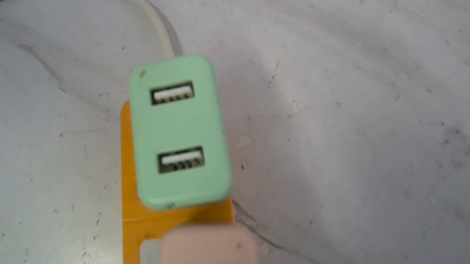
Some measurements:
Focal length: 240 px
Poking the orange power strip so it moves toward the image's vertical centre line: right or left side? left
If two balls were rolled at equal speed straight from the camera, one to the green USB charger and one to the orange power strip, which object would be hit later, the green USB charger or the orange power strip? the orange power strip
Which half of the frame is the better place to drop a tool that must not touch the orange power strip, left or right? right
